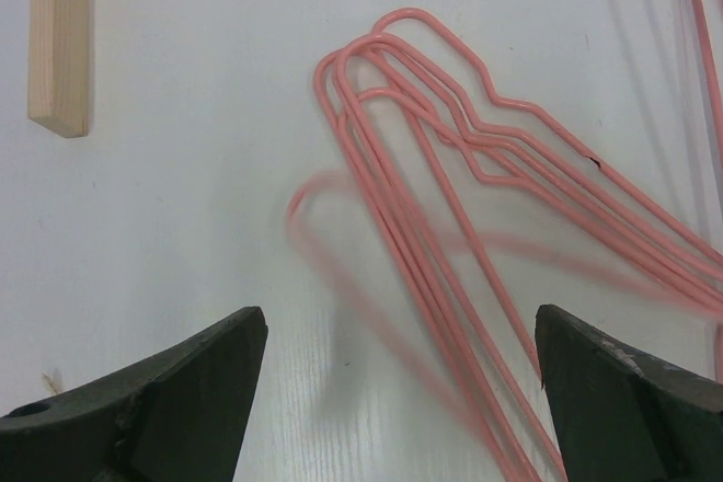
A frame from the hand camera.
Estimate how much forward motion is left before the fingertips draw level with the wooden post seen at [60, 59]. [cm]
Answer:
Around 14.0 cm.
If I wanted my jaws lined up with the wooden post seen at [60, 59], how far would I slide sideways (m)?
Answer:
0.165 m to the left.
